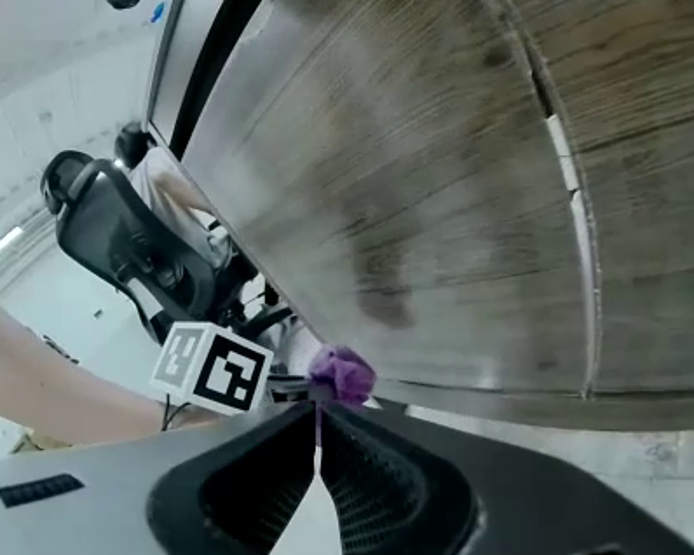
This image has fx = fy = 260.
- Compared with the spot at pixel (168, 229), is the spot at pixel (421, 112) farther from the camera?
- no
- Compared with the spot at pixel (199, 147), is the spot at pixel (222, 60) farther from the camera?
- no
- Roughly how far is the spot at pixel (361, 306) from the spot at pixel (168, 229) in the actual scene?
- 0.782 metres
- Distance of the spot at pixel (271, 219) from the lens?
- 0.294 metres
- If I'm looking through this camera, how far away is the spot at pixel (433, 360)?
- 0.317 metres
